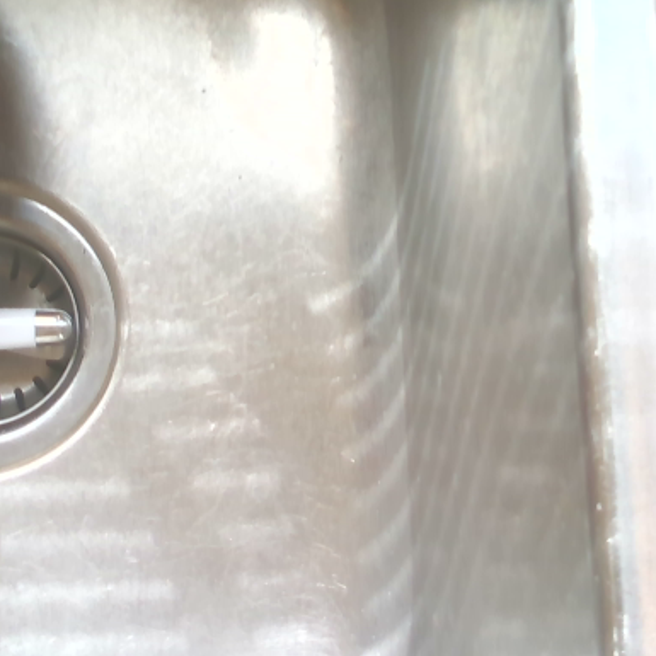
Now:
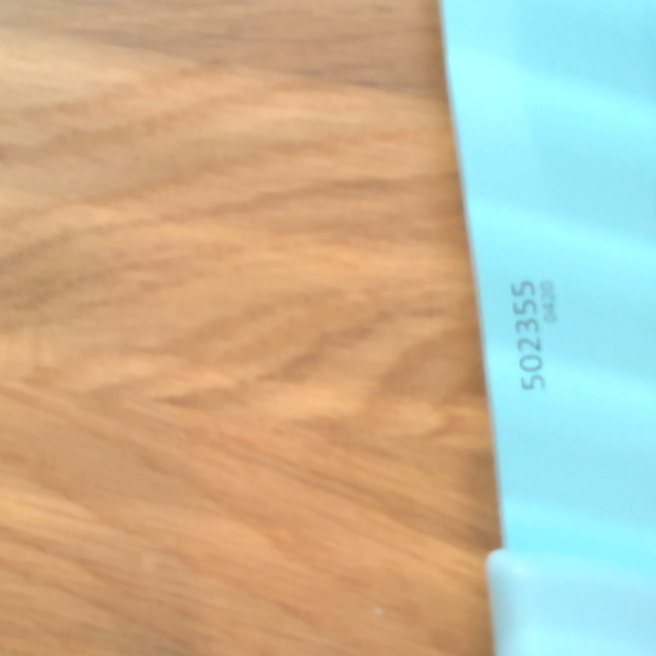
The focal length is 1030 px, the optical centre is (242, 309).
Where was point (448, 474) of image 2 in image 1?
out of view
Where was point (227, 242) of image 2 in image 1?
out of view
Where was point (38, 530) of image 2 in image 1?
out of view
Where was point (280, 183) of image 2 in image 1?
out of view
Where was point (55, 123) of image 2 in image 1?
out of view
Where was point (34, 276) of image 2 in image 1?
out of view
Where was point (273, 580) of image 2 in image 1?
out of view
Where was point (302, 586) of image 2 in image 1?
out of view
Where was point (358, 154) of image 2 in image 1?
out of view
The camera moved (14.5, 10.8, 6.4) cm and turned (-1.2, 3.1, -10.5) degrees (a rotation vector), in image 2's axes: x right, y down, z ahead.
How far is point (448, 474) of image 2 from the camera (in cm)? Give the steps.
Same point in image 1: out of view, so can't triangulate
Depth ≈ 14.4 cm
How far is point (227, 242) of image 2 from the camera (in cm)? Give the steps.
Same point in image 1: out of view, so can't triangulate
Depth ≈ 14.4 cm
